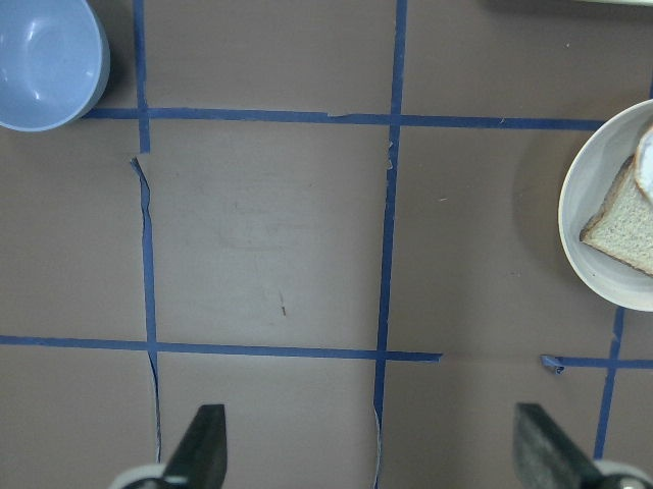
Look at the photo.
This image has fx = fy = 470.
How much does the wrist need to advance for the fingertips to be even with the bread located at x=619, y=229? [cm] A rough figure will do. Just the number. 29
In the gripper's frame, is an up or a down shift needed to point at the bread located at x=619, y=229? up
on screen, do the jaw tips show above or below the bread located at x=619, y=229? below
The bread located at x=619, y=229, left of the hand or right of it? right
